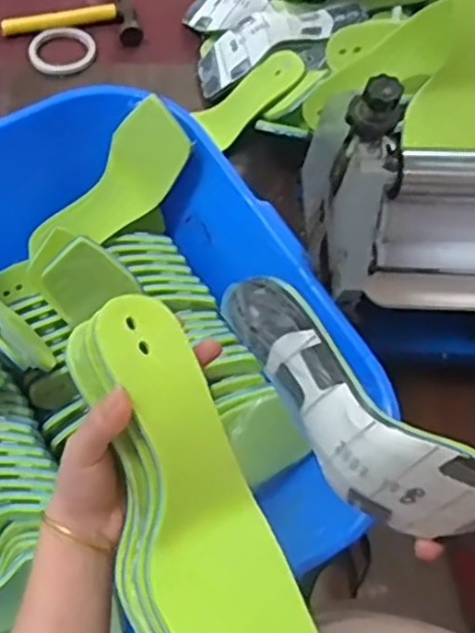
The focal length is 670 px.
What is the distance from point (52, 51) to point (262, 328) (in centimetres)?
67.9

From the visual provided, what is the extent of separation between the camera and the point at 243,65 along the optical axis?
89.5cm

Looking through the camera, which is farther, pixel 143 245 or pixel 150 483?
pixel 143 245

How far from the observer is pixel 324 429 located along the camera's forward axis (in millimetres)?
440

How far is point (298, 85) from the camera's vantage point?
882 millimetres

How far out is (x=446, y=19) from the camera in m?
0.705

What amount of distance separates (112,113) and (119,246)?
0.470 ft

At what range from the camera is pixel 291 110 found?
0.833m

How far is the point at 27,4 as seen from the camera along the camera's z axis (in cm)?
97.2

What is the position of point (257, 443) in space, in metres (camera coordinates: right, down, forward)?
(0.015, 0.118, 0.625)

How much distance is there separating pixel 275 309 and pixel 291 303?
11mm

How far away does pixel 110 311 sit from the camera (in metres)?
0.393

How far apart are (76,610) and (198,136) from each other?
1.539ft

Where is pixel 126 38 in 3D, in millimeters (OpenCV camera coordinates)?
(-164, -402, 956)

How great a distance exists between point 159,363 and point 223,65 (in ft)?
2.091

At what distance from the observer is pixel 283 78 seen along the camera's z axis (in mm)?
882

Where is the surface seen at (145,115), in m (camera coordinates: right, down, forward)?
(-0.095, -0.202, 0.668)

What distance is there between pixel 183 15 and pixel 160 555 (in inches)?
33.49

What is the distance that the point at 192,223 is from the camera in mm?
718
